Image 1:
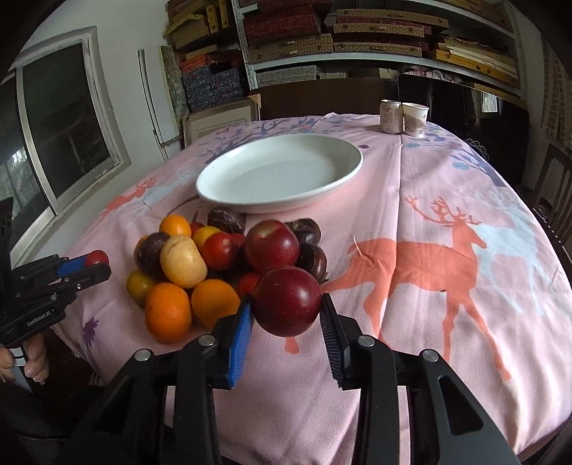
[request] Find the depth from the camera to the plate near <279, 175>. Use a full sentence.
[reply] Looking through the camera, the plate near <279, 175> is about 34.1 centimetres away.
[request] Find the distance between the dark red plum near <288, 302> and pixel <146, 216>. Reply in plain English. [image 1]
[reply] Straight-line distance, the dark red plum near <288, 302> to pixel <146, 216>: 35.3 centimetres.
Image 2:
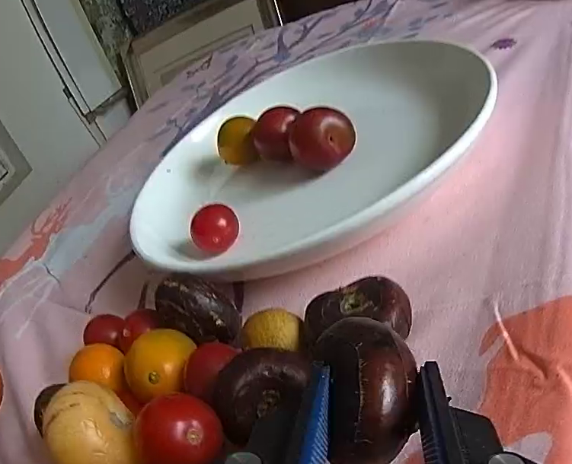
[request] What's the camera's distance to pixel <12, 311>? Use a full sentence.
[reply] Relative to the camera, pixel <12, 311> sits at a depth of 38.6 centimetres.
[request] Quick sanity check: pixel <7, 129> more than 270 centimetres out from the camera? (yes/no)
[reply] no
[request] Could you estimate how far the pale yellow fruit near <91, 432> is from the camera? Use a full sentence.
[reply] The distance between the camera and the pale yellow fruit near <91, 432> comes out to 13.7 centimetres.
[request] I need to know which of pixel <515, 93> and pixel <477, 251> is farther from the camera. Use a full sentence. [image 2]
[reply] For pixel <515, 93> versus pixel <477, 251>, the deeper object is pixel <515, 93>.
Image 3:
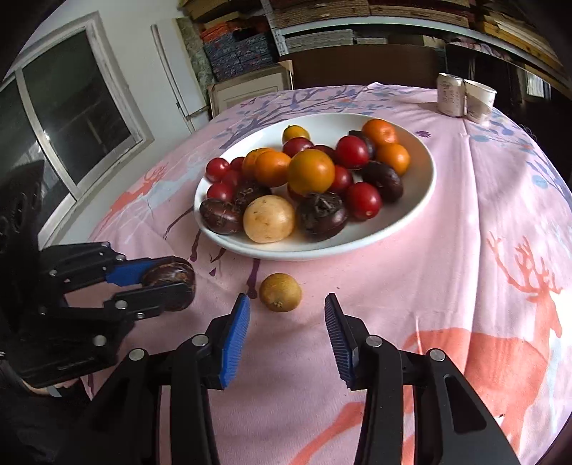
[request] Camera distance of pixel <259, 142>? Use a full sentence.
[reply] Seen from the camera, pixel <259, 142> lies at a depth of 29.6 centimetres.
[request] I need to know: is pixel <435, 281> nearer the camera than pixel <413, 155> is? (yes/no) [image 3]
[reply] yes
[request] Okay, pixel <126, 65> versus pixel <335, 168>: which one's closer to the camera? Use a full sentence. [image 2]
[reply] In the depth comparison of pixel <126, 65> and pixel <335, 168>, the closer one is pixel <335, 168>.
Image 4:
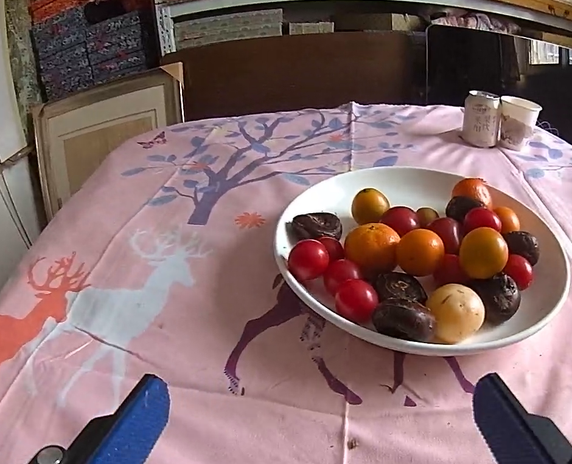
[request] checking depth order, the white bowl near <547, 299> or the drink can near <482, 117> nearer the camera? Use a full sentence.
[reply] Comparing the white bowl near <547, 299> with the drink can near <482, 117>, the nearer to the camera is the white bowl.
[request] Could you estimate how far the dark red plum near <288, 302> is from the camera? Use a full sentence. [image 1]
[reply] The dark red plum near <288, 302> lies at roughly 10.1 centimetres from the camera.
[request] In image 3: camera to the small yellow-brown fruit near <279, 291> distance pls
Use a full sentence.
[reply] The small yellow-brown fruit near <279, 291> has a depth from the camera of 13.9 centimetres.
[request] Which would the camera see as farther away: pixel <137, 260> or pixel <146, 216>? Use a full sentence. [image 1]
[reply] Between pixel <146, 216> and pixel <137, 260>, the one that lies farther from the camera is pixel <146, 216>.
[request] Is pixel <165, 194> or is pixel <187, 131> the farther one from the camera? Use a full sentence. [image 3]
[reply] Ranking pixel <165, 194> and pixel <187, 131> by depth, the farther comes out as pixel <187, 131>.
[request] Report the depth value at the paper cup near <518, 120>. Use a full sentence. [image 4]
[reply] The scene depth at the paper cup near <518, 120> is 52.1 centimetres.
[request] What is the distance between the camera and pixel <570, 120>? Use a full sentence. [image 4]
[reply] In camera coordinates, pixel <570, 120> has a depth of 115.6 centimetres.
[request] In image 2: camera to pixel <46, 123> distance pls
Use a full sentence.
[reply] The camera sees pixel <46, 123> at a depth of 141.5 centimetres.
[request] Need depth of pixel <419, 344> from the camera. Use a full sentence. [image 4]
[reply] Seen from the camera, pixel <419, 344> lies at a depth of 20.3 centimetres.
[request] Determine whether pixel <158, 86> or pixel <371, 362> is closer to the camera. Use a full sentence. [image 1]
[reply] Of pixel <158, 86> and pixel <371, 362>, the one in front from the camera's view is pixel <371, 362>.
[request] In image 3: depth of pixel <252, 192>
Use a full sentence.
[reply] The distance from the camera to pixel <252, 192> is 20.4 centimetres.
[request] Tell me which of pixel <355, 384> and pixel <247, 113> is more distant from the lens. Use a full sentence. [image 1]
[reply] Between pixel <355, 384> and pixel <247, 113>, the object deeper in the scene is pixel <247, 113>.
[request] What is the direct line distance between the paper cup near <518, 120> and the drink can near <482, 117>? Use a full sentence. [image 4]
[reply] The actual distance between the paper cup near <518, 120> and the drink can near <482, 117> is close to 6.5 centimetres.
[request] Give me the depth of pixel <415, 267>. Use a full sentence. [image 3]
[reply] The estimated depth of pixel <415, 267> from the camera is 14.4 centimetres.
